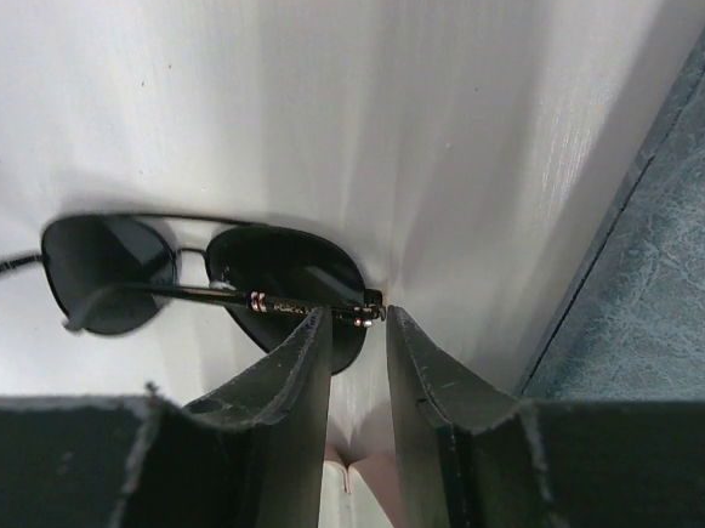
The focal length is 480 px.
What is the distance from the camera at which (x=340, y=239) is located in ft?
0.51

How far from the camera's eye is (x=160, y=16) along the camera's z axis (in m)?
0.15

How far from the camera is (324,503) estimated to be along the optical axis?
21.2 centimetres

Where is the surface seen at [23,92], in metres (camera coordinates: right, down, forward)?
(-0.126, -0.065, 0.182)

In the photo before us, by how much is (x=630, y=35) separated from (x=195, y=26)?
0.392ft

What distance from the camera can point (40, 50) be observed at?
171mm

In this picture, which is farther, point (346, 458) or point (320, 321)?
point (346, 458)

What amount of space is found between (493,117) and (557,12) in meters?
0.03

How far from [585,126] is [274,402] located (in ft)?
0.32

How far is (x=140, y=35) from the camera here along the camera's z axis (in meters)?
0.15

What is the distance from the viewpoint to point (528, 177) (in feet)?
0.41

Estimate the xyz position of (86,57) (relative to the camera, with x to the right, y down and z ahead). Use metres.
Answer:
(-0.092, -0.071, 0.164)

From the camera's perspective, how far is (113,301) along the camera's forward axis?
19.0 cm

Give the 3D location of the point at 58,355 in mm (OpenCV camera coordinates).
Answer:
(-152, 47, 247)

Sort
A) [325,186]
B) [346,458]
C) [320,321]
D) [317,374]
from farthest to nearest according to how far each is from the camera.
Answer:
[346,458] → [325,186] → [320,321] → [317,374]

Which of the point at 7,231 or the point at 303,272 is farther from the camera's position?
the point at 7,231

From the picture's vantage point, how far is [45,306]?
233mm

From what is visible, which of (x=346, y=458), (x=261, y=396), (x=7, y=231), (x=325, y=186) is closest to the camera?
(x=261, y=396)

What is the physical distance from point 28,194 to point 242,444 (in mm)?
211

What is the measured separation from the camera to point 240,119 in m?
0.15

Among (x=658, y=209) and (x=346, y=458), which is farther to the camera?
(x=346, y=458)

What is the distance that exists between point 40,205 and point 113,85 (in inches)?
2.93
